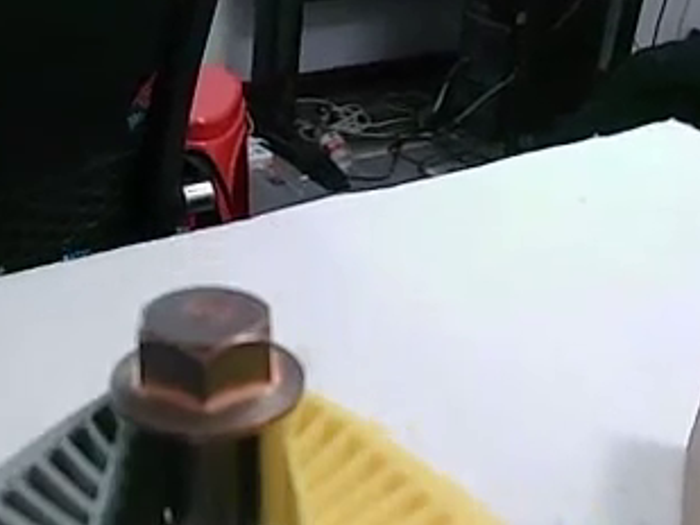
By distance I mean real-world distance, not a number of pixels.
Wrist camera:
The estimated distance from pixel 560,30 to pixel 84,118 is 1.689 metres.
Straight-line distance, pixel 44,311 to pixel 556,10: 1.899 metres.
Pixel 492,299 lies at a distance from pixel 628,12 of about 1.600 metres.
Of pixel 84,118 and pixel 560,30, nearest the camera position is pixel 84,118.
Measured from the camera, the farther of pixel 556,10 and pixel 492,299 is pixel 556,10.
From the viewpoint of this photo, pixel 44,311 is 0.571 metres away.
